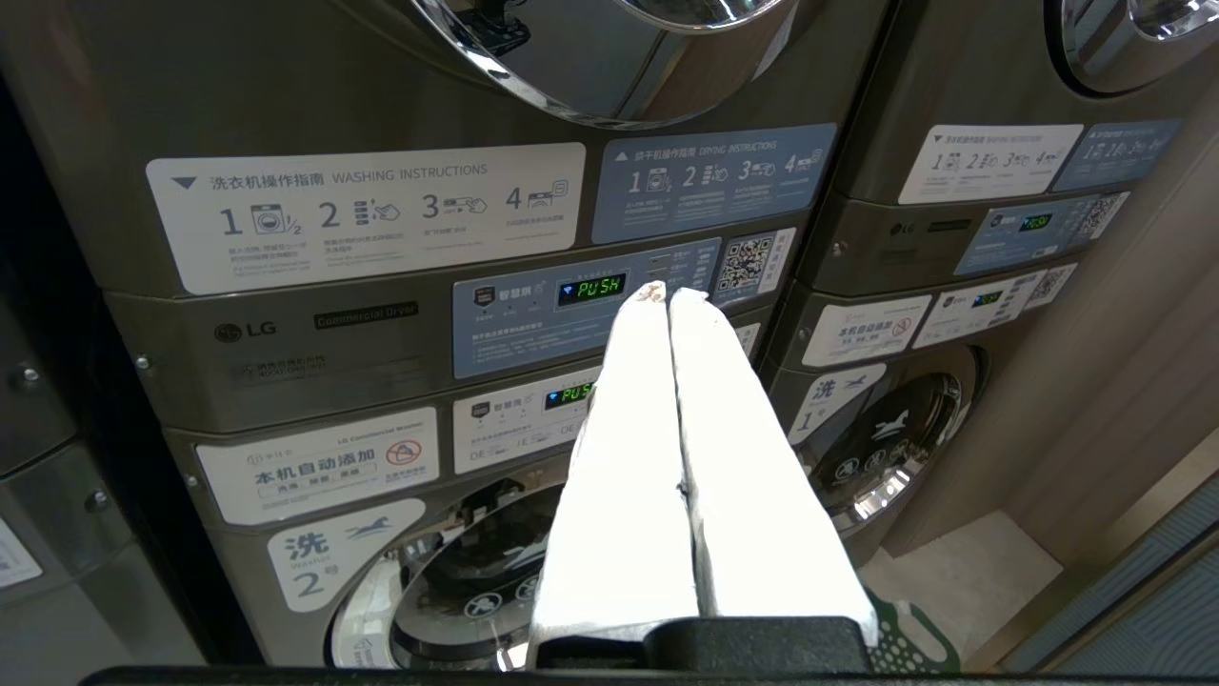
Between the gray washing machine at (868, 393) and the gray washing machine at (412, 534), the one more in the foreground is the gray washing machine at (412, 534).
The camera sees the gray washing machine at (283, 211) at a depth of 40.4 cm.
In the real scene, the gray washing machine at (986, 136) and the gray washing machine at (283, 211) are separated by 73.4 cm, point to point.
